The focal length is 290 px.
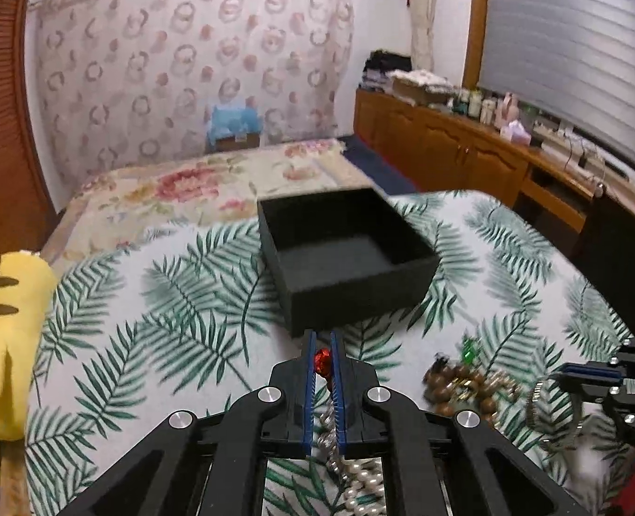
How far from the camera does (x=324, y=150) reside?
1.338 m

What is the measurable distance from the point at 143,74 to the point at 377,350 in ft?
6.784

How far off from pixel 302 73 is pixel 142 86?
1.129 m

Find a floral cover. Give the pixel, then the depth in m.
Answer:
[212,183], 1.048 m

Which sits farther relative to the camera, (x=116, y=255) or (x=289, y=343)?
(x=116, y=255)

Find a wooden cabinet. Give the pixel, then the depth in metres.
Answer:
(464,155), 1.318 metres

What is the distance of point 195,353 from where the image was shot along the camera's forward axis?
0.202 metres

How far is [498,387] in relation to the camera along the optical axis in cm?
18.3

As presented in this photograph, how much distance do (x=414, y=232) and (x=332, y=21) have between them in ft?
7.082

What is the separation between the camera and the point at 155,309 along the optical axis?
232 mm

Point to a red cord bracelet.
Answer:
[323,360]

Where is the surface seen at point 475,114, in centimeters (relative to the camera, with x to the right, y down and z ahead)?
(99.2, -92.2, 145.2)

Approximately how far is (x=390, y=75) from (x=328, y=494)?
2.133m

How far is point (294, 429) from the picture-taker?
0.066 m

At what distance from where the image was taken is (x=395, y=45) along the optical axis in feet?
5.976

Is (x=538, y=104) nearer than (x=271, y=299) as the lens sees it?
No

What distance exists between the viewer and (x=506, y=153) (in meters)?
1.085

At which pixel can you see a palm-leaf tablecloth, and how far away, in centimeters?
(161,304), 23.7 centimeters

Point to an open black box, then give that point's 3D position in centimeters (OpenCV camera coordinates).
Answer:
(347, 258), at (3.1, 0.0, 29.2)

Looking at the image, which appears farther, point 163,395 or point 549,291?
point 549,291

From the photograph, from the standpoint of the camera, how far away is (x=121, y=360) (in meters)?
0.186

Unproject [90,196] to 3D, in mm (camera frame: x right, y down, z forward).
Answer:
(-948, -267, 903)
